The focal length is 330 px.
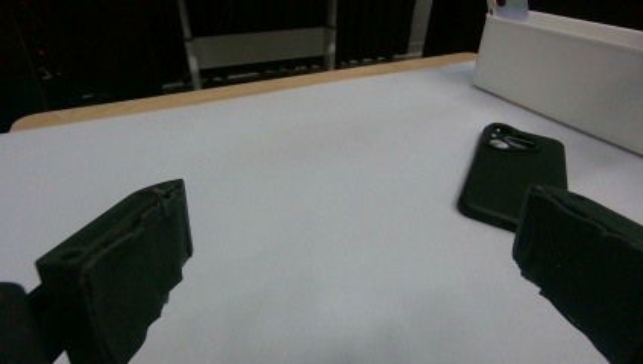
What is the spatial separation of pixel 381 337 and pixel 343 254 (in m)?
0.059

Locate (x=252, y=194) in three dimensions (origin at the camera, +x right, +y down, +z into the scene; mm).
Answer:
(-55, 10, 264)

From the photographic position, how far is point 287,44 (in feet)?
5.845

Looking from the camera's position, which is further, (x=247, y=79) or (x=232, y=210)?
(x=247, y=79)

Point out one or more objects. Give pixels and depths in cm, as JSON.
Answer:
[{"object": "black case", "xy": [514, 175], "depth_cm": 28.1}]

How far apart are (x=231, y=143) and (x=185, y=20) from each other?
56.60 inches

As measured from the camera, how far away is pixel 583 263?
7.0 centimetres

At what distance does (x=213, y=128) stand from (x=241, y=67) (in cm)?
194.3

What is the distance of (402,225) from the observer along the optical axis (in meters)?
0.242

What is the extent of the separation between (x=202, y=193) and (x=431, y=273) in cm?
18.0

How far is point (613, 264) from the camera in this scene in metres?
0.064

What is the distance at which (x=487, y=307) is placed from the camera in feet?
0.621

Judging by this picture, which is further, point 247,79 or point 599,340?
point 247,79

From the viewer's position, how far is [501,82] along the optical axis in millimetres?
436

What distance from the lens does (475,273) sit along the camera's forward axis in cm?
20.8

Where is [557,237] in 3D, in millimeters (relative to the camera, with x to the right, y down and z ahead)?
(55, 13, 76)

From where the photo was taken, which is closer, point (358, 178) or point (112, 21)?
point (358, 178)

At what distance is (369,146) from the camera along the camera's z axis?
0.332m
